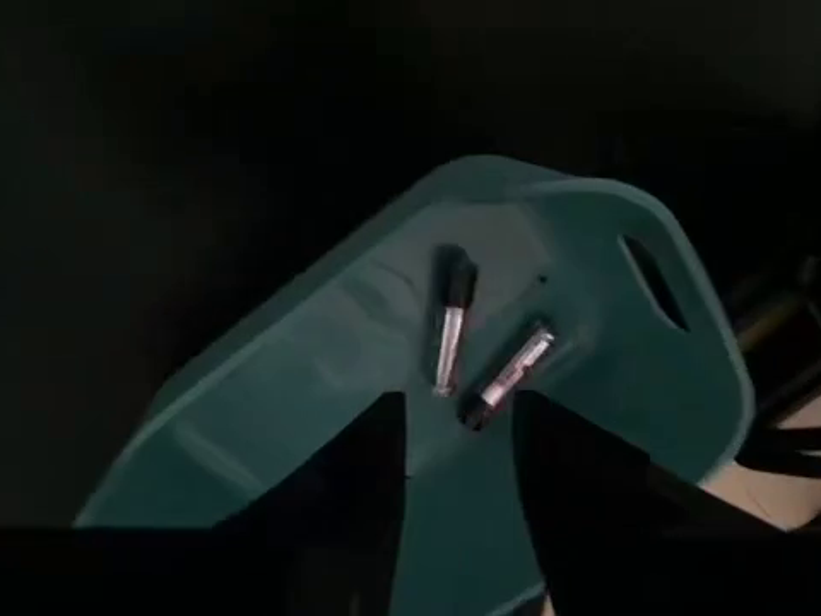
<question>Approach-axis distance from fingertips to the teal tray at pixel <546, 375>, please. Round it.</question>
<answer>The teal tray at pixel <546, 375> is 6cm ahead.</answer>
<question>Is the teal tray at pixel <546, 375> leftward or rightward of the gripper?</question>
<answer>Right, no doubt.</answer>
